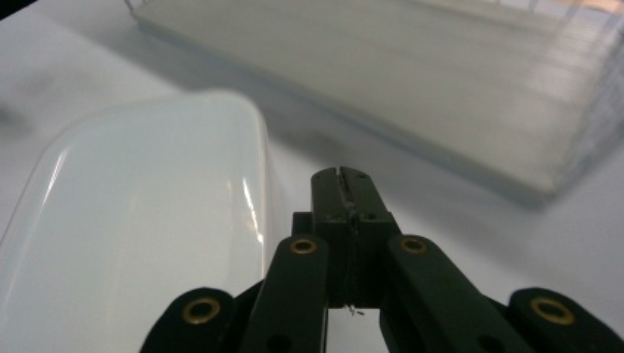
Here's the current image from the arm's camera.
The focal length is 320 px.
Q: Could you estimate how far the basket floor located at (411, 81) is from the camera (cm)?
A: ~22.7 cm.
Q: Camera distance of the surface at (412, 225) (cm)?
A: ~18.5 cm.
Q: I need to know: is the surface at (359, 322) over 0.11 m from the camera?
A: Yes.
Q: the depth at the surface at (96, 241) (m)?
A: ~0.202 m.
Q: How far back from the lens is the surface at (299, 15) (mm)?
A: ~287 mm.
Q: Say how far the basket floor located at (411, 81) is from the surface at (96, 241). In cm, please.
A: ~23.6 cm.
